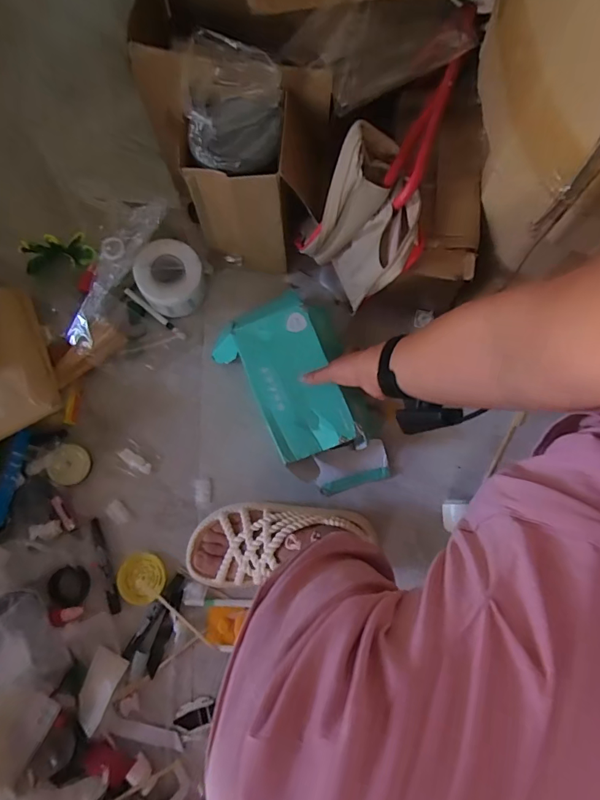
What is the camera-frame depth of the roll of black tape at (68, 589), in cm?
60.4
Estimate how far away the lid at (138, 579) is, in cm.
61.3
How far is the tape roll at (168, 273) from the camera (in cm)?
66.8
